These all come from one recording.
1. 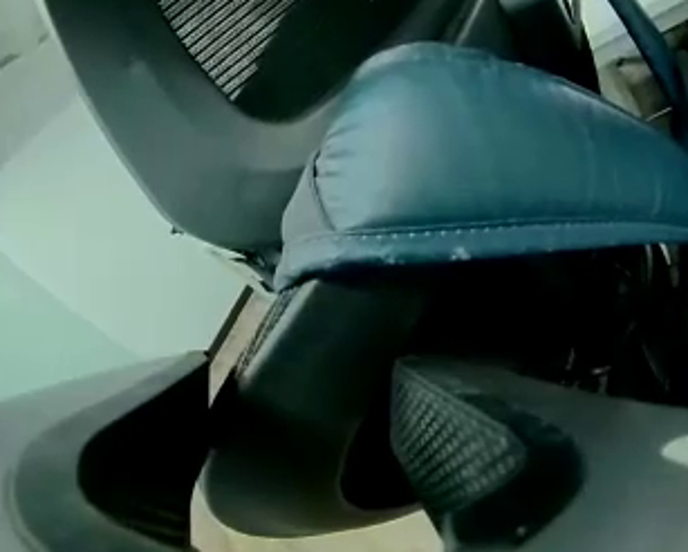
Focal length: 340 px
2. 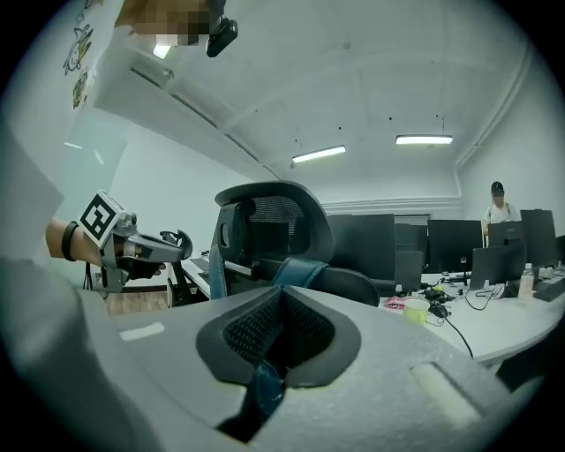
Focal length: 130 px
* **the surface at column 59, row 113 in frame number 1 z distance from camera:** 2.0 metres.
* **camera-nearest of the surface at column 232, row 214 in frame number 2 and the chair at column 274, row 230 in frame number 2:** The surface at column 232, row 214 in frame number 2.
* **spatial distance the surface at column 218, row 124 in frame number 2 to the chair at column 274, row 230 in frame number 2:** 3.1 metres.
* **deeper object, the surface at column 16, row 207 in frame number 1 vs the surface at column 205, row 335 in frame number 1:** The surface at column 205, row 335 in frame number 1.
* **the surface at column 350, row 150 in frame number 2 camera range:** 2.7 metres.
